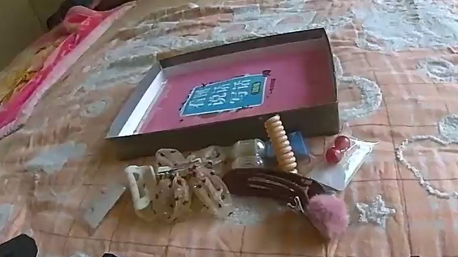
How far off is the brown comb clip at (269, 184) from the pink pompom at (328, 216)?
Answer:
7.9 cm.
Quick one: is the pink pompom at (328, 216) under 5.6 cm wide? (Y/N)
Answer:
Y.
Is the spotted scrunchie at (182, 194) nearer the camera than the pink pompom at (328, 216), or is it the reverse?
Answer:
The pink pompom.
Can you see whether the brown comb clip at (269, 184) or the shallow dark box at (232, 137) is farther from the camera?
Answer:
The shallow dark box.
